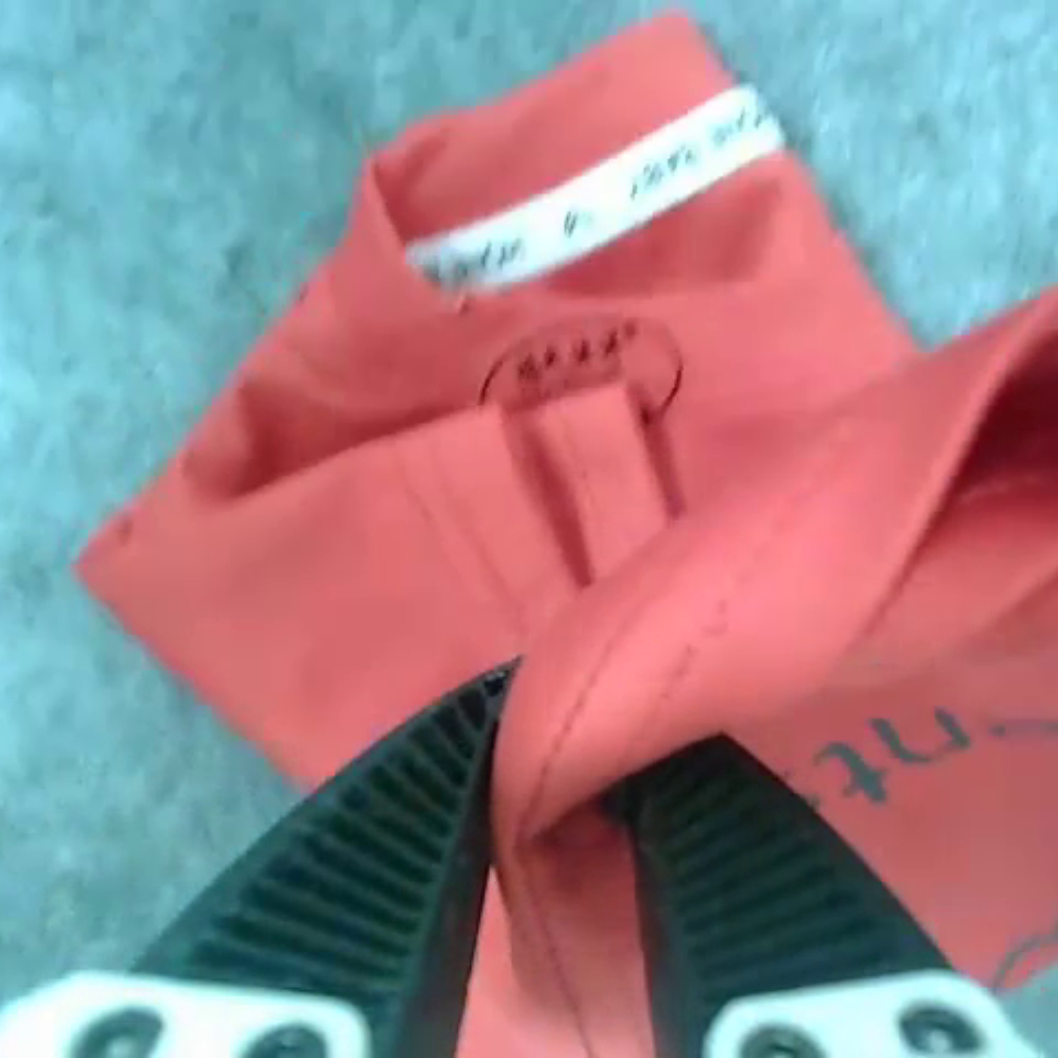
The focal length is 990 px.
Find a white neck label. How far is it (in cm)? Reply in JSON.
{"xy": [585, 188], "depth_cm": 17.0}
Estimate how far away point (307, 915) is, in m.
0.09
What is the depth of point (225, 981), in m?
0.08
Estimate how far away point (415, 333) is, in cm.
16.8
